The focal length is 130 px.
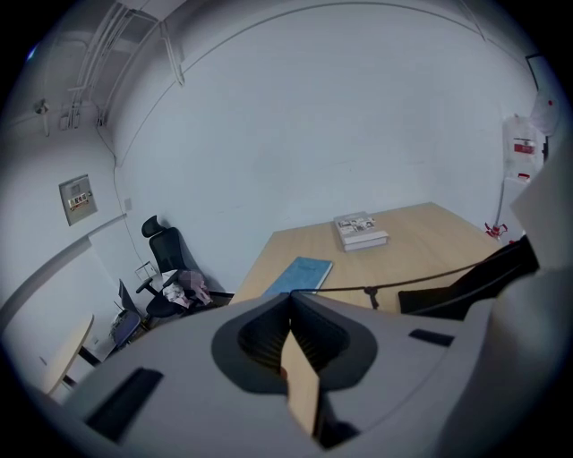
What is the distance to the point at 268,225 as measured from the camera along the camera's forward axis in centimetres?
76.8

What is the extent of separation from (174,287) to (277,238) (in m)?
0.809

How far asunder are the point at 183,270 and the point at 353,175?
1.303 metres

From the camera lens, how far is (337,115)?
0.480m

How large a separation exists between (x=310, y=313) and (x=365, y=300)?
26.9 cm

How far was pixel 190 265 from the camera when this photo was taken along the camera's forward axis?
105.5 cm

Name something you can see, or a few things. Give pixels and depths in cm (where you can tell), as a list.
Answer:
- string [422, 278]
- bag [474, 280]
- small knot [369, 291]: 28.1 cm

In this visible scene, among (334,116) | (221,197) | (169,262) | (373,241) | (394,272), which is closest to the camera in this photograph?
(394,272)

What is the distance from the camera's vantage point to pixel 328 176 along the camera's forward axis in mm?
608

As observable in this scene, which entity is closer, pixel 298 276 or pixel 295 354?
pixel 295 354

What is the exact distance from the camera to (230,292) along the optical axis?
1.098 metres

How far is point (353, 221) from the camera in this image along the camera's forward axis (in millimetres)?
557

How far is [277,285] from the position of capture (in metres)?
0.375

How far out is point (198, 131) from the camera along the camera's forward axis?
59.4 centimetres

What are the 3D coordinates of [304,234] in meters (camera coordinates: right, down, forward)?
(0.084, 0.027, 0.638)

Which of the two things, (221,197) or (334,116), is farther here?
(221,197)

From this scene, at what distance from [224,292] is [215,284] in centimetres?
11.4

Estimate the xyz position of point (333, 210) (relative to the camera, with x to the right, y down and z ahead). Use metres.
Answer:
(0.237, -0.095, 0.667)
